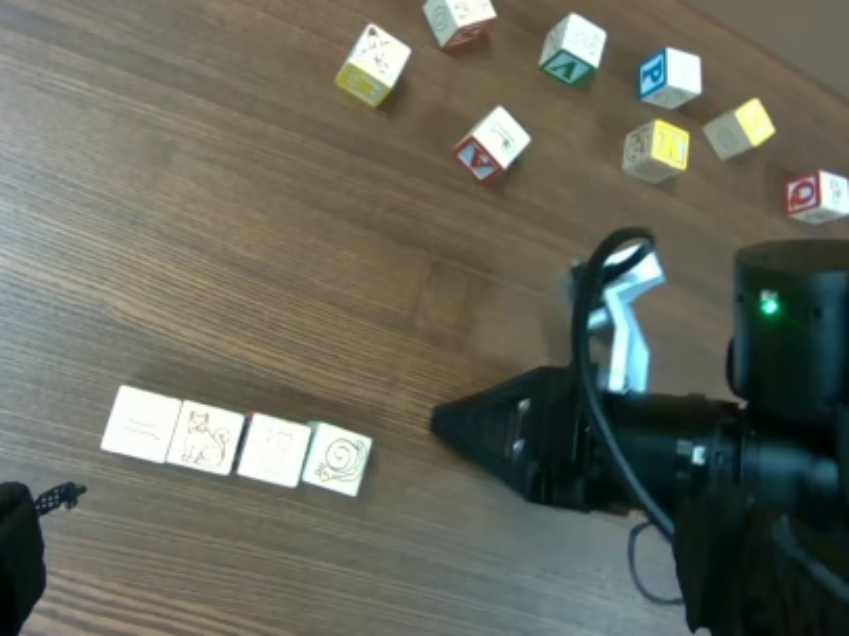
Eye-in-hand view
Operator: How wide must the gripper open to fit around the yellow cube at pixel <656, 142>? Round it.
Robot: 4 cm.
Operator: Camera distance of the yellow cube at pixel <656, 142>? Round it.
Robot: 45 cm.
